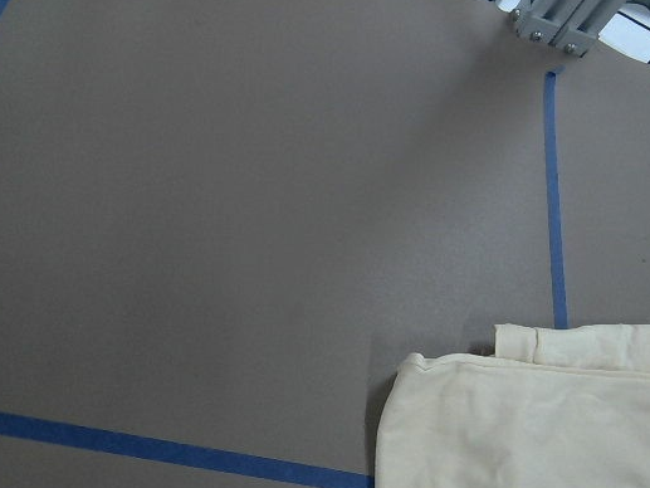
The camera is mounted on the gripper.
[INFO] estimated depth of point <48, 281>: 30.9 cm
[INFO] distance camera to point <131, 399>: 29.1 cm
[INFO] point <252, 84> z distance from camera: 40.0 cm
